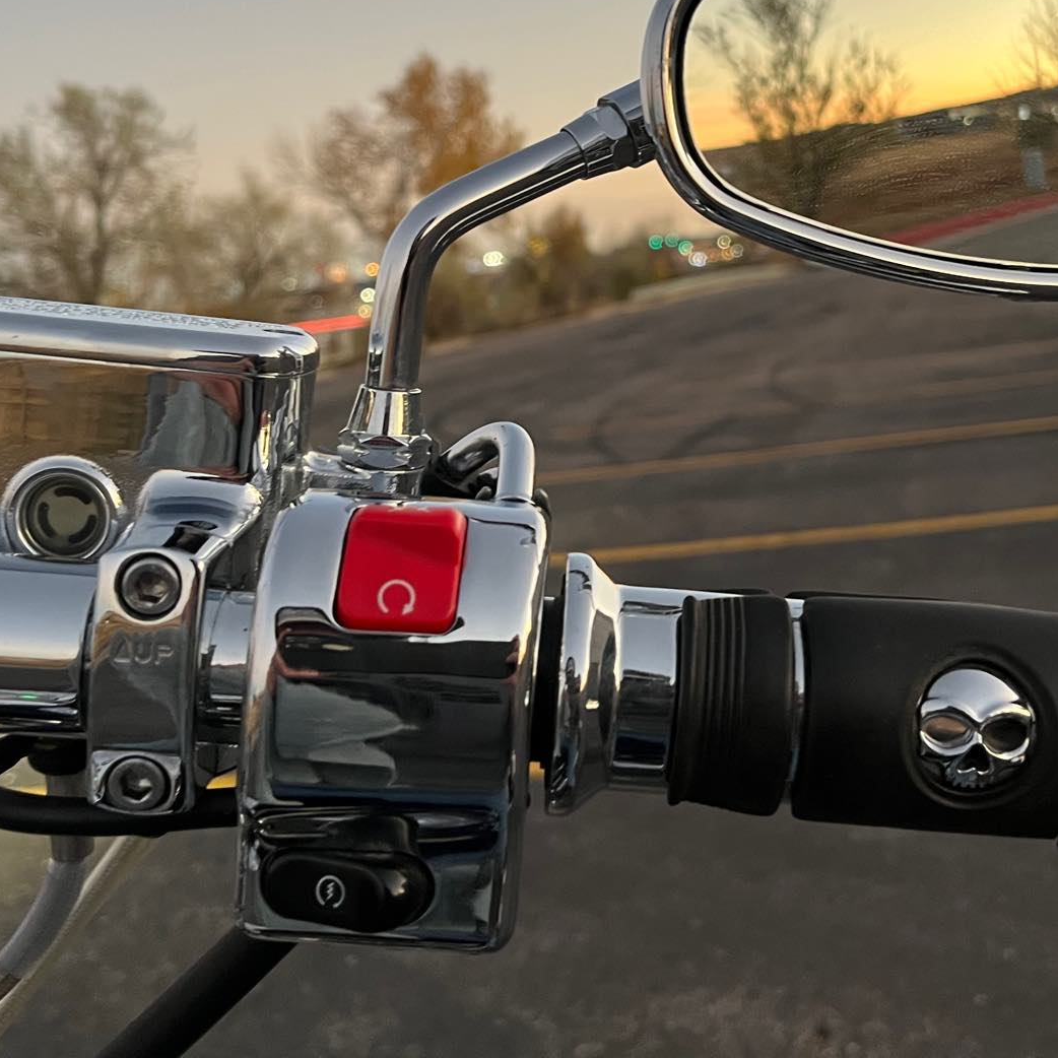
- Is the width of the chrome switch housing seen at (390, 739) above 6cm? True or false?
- false
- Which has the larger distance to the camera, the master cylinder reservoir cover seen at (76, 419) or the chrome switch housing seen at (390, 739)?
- The master cylinder reservoir cover is deeper.
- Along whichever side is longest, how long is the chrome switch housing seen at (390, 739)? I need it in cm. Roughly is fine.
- Looks like 7cm.
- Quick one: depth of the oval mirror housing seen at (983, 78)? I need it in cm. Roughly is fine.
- Its depth is about 30cm.
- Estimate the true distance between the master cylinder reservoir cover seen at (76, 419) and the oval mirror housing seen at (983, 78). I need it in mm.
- Close to 186mm.
